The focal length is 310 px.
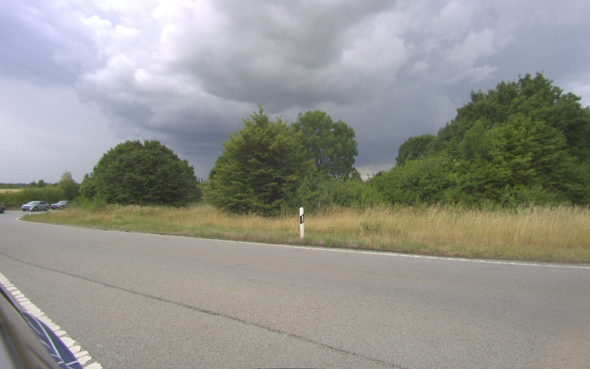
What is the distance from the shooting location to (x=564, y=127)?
2012 centimetres

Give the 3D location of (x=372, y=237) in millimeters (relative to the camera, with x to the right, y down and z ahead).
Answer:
(2722, 1752, 10167)

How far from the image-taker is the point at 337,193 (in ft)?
61.0

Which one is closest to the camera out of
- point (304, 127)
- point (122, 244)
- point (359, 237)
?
point (122, 244)

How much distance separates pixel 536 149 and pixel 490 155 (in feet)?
8.70

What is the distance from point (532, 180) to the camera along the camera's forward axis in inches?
724

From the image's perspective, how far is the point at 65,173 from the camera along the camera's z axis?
6952 cm

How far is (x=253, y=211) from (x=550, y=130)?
65.2ft

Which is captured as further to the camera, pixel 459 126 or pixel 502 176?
pixel 459 126

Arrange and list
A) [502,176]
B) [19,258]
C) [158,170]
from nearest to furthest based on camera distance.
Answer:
1. [19,258]
2. [502,176]
3. [158,170]

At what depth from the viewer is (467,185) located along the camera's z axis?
60.0 feet

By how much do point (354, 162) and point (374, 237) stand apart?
16.7m

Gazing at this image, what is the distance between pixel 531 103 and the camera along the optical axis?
69.9 ft

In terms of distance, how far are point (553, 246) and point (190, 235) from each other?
37.5 ft

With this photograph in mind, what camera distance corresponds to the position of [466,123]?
2514cm

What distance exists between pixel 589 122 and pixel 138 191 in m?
35.9

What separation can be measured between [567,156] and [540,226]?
41.5ft

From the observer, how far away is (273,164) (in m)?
21.2

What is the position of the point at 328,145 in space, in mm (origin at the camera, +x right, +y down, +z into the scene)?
(2970, -2804, 23607)

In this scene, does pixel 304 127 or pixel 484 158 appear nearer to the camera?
pixel 484 158

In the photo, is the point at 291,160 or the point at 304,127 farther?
the point at 304,127

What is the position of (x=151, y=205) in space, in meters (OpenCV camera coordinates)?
(-13.45, 2.06, 29.61)

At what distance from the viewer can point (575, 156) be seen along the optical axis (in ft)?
65.5
